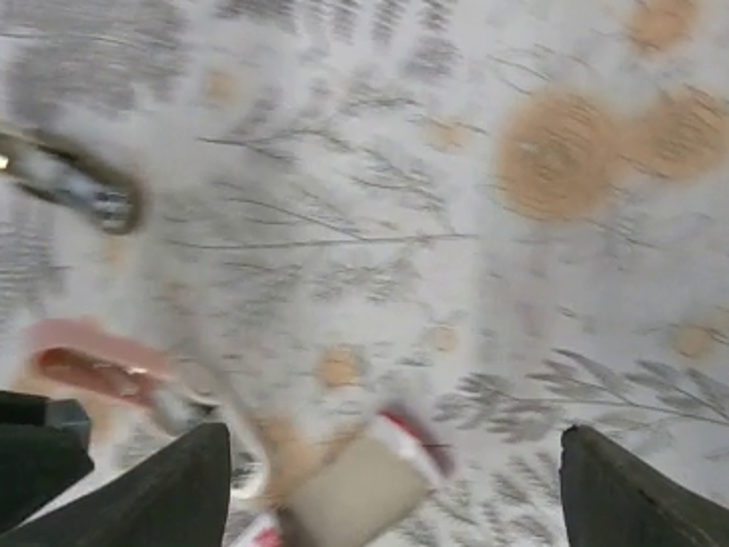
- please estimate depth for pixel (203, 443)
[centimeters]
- 12.9 centimeters
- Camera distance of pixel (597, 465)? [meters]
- 0.116 meters
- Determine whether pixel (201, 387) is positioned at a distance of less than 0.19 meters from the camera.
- no
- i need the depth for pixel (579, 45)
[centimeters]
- 27.4 centimeters
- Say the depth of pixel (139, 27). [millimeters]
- 369 millimeters
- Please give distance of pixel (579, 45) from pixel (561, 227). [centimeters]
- 6.2 centimeters
